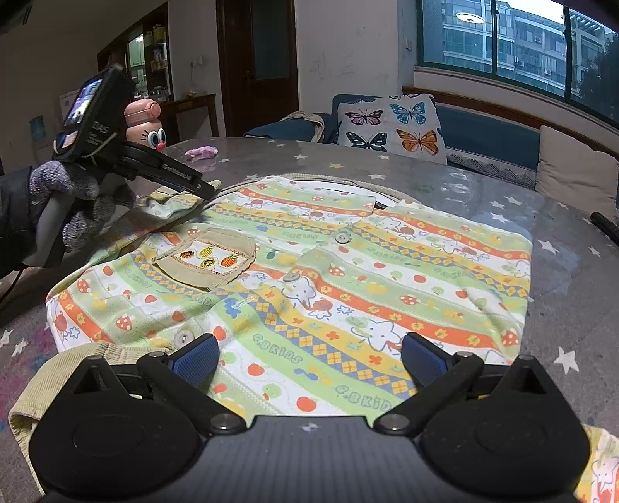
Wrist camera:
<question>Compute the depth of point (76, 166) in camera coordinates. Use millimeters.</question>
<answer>172 mm</answer>
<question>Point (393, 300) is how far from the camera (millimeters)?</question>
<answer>186 mm</answer>
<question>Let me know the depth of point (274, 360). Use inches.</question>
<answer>5.8 in</answer>
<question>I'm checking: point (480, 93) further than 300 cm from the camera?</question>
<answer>no</answer>
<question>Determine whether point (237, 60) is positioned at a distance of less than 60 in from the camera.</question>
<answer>no</answer>
